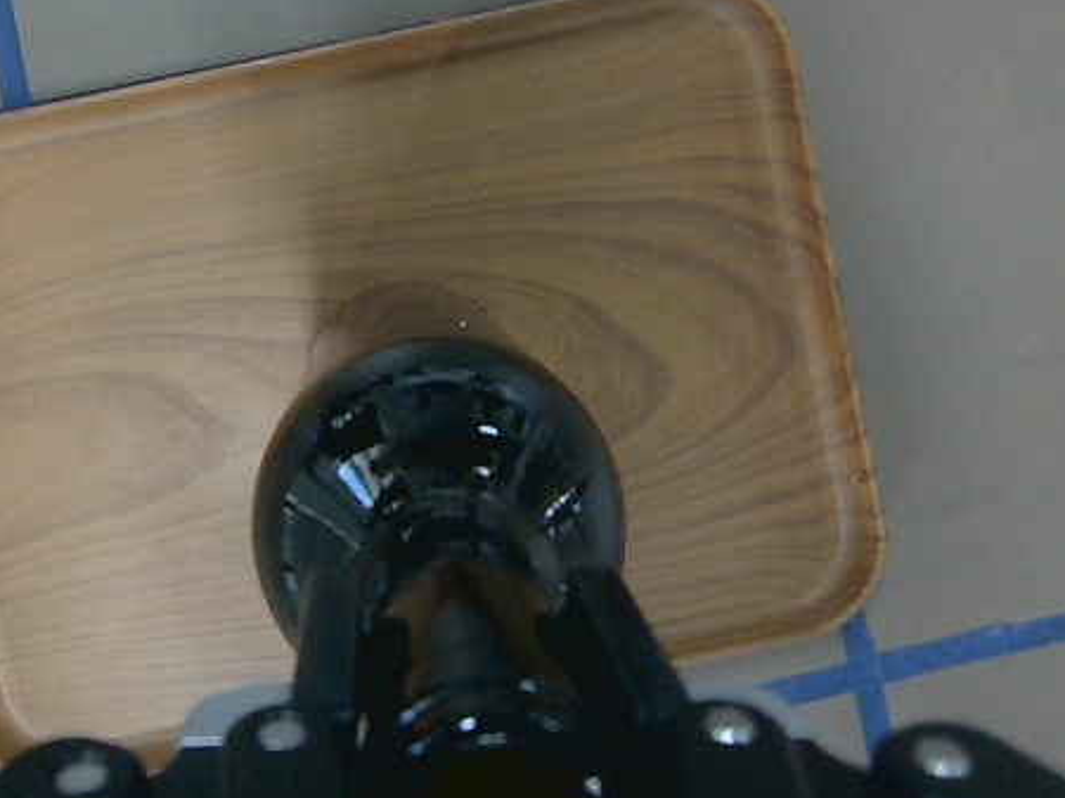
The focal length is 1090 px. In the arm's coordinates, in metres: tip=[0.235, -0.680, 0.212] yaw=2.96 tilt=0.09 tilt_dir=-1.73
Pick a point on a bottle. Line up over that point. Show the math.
Bottle: pixel (434, 488)
Going straight down, the gripper lands at: (465, 636)
Gap right in the image ~ -0.003 m
Gap up in the image ~ 0.015 m
Image right, in the arm's axes = (cos(yaw), sin(yaw)) = (cos(2.96), sin(2.96)) = (-0.984, 0.181)
Image up, in the arm's axes = (-sin(yaw), cos(yaw)) = (-0.181, -0.984)
Move = gap right * image right + gap up * image up = -0.003 * (-0.984, 0.181) + 0.015 * (-0.181, -0.984) = (0.000, -0.015) m
Goal = tip + move = (0.235, -0.680) + (0.000, -0.015) = (0.235, -0.695) m
Length of the move = sqrt(0.000**2 + (-0.015)**2) = 0.015 m
Lined up before the move (within 0.02 m)? 0.015 < 0.02, so yes
